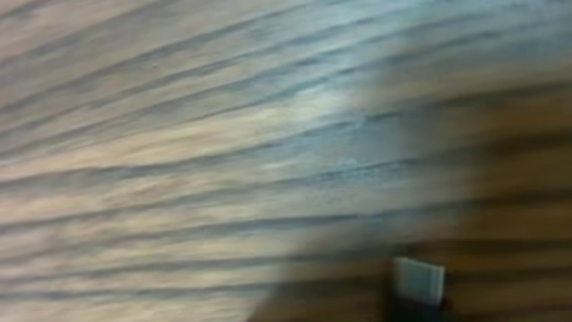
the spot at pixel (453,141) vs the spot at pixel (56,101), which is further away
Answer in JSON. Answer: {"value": "spot at pixel (56,101)"}
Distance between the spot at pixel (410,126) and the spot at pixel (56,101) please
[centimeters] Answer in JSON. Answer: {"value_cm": 7.1}
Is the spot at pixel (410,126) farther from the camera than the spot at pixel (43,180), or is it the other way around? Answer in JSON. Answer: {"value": "spot at pixel (43,180)"}
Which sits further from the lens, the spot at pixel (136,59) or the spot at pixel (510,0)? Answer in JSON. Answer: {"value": "spot at pixel (136,59)"}
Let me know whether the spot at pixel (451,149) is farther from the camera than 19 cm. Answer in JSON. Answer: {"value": false}
